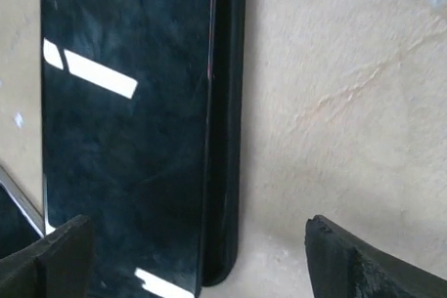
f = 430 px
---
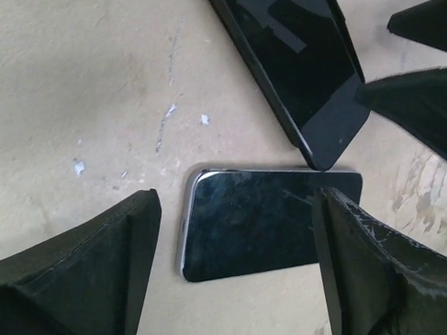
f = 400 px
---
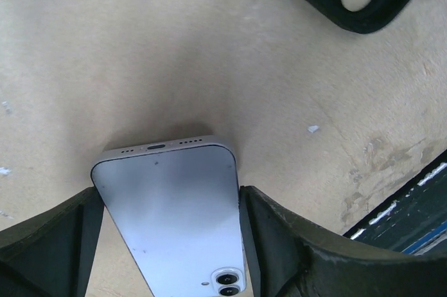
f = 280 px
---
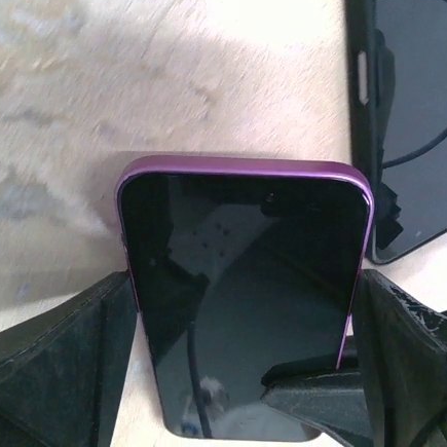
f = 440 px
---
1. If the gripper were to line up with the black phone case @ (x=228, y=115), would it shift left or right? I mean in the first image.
right
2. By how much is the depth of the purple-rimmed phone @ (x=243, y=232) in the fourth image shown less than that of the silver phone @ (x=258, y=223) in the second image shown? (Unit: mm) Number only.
125
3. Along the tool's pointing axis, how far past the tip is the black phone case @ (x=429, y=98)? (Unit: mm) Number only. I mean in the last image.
64
